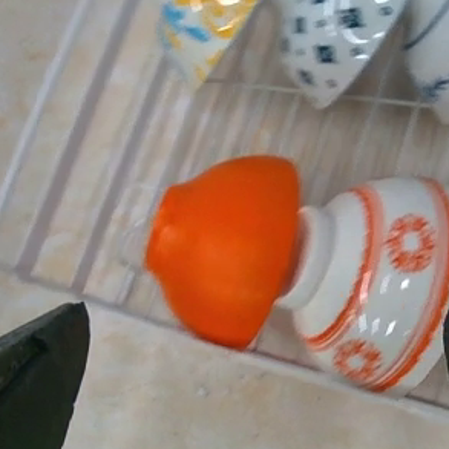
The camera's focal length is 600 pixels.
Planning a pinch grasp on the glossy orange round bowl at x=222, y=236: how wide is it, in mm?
~74 millimetres.

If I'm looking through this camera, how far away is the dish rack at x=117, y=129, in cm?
~49.2 centimetres.

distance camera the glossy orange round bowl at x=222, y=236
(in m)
~0.283 metres.

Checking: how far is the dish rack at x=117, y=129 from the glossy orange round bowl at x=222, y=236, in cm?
~25.1 centimetres.

